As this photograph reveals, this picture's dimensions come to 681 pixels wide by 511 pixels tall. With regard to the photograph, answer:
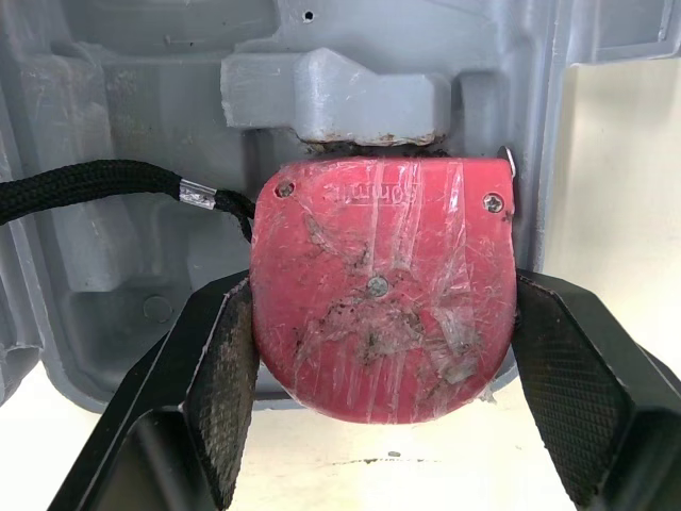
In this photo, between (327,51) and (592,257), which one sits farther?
(592,257)

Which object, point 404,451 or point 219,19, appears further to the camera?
point 404,451

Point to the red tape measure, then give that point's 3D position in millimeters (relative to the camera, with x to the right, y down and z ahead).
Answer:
(383,320), at (8, 12, 83)

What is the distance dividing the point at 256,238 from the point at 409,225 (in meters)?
0.03

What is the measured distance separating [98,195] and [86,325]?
0.03m

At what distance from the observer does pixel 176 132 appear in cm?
9.5

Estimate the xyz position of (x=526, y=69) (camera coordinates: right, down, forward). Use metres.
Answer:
(0.041, -0.042, 0.092)

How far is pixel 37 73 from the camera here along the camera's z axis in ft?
0.27

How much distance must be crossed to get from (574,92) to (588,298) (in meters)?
0.06

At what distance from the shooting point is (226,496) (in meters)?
0.07

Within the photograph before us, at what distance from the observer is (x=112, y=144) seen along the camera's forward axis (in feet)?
0.31

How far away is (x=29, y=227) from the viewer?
0.09 metres

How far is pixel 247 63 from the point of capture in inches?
3.58

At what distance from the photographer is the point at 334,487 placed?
143 millimetres

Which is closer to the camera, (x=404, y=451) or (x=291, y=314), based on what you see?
(x=291, y=314)

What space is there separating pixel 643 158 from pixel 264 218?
0.332 feet

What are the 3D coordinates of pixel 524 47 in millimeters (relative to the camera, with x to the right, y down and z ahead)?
(40, -46, 91)

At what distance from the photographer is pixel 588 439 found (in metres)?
0.07
